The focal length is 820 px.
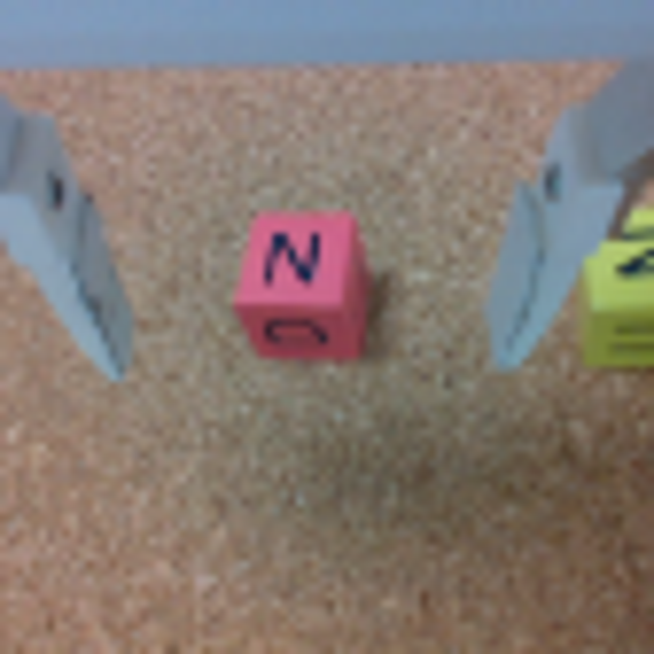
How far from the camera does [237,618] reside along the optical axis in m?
0.234

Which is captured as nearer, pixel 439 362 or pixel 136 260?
pixel 439 362

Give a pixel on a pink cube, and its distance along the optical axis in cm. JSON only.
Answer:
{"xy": [299, 291], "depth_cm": 24.6}

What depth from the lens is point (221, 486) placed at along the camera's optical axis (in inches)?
10.03

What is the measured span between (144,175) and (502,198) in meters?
0.141

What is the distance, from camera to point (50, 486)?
0.265m

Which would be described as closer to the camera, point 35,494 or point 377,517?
point 377,517

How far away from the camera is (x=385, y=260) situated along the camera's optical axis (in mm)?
287

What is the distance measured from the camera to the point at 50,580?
0.249m

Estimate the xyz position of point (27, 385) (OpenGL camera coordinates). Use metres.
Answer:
(-0.107, -0.020, -0.286)

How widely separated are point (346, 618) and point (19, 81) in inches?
10.91

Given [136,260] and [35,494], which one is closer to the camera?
[35,494]

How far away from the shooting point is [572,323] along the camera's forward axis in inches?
10.30

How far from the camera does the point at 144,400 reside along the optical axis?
0.903 ft

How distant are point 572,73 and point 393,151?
75 millimetres

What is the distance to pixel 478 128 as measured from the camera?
311 mm

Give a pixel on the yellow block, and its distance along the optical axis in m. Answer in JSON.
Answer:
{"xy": [626, 307], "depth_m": 0.224}

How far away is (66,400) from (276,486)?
83 millimetres

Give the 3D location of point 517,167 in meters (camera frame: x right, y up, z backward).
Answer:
(0.066, 0.058, -0.298)
